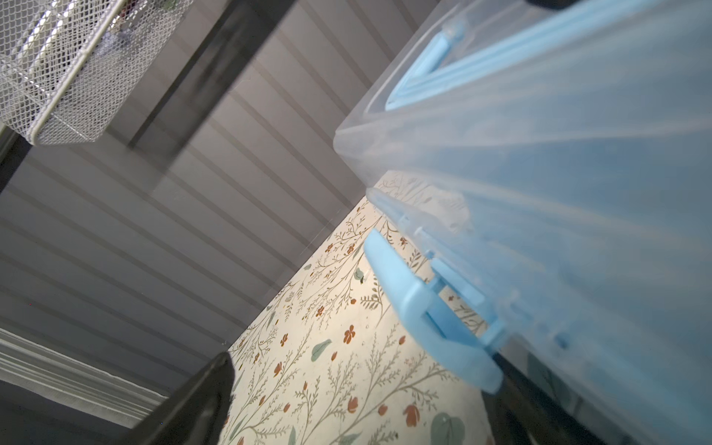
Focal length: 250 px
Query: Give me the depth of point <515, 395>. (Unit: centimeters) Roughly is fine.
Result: About 7cm
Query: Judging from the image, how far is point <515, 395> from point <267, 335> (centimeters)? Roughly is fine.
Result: About 39cm
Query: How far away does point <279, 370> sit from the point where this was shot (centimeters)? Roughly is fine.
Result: About 30cm
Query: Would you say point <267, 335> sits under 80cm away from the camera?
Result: Yep
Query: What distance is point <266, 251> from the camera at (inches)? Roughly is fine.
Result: About 20in
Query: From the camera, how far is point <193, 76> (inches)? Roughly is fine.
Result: About 15in
